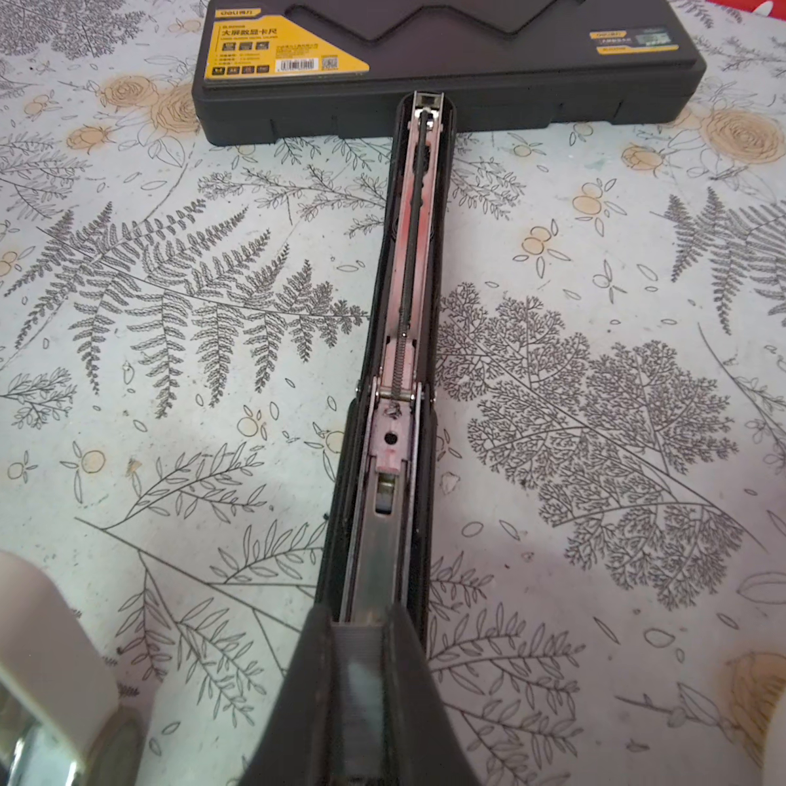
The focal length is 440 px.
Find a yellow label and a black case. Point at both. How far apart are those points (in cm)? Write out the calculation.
Yellow label: pixel (264, 47), depth ≈ 22.2 cm
Black case: pixel (508, 56), depth ≈ 21.4 cm
Offset across the image ≈ 12.1 cm
Depth offset = 22.2 - 21.4 = 0.8 cm
Total distance = sqrt(offset across the image^2 + depth offset^2) = sqrt(12.1^2 + 0.8^2) = 12.1 cm
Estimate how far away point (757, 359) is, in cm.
17.0
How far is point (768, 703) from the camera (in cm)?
12.4
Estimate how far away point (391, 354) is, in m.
0.145
